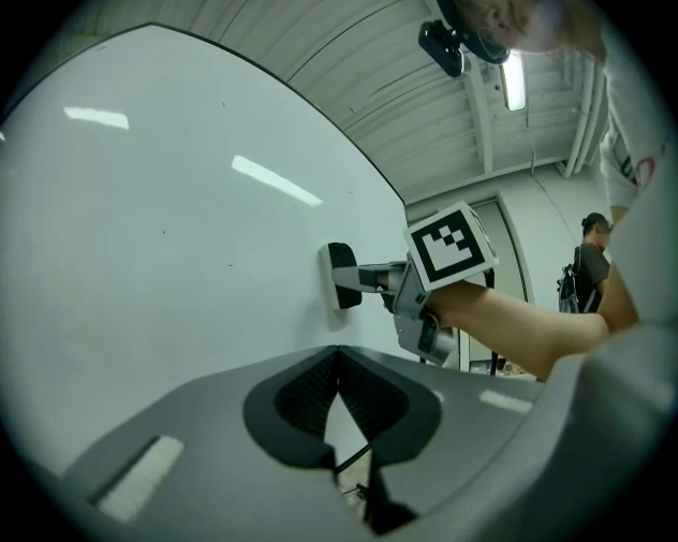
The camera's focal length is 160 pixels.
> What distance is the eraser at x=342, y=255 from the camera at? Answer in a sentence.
The depth is 26.6 centimetres.
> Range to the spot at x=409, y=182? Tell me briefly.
190.6 centimetres from the camera.
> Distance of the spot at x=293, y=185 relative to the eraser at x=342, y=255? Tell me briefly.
About 14.9 centimetres.
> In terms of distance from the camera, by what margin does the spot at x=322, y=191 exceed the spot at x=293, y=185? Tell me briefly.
Close to 5.2 centimetres.
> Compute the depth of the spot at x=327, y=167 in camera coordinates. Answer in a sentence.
That's 33.5 centimetres.
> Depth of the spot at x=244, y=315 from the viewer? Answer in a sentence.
That's 16.5 centimetres.
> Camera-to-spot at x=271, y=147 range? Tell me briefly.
Maybe 23.0 centimetres.
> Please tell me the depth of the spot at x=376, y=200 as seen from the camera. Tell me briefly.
Somewhere near 49.2 centimetres.
